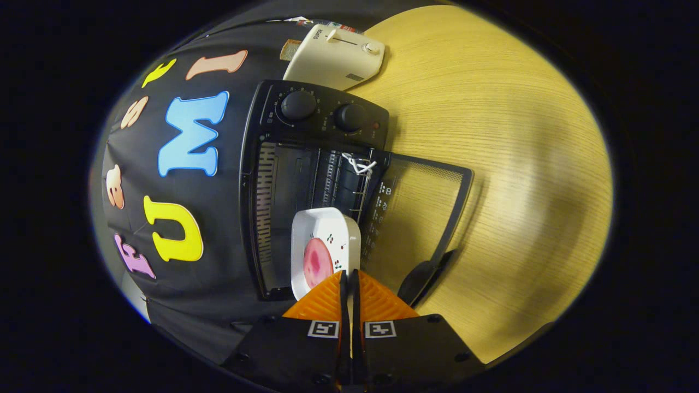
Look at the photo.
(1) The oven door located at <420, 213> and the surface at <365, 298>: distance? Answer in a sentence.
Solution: A string stretched from the oven door located at <420, 213> to the surface at <365, 298> would measure 0.128 meters.
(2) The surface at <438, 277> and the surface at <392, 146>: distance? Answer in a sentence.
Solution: A string stretched from the surface at <438, 277> to the surface at <392, 146> would measure 0.203 meters.
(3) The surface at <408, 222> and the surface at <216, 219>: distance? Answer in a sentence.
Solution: A string stretched from the surface at <408, 222> to the surface at <216, 219> would measure 0.652 meters.
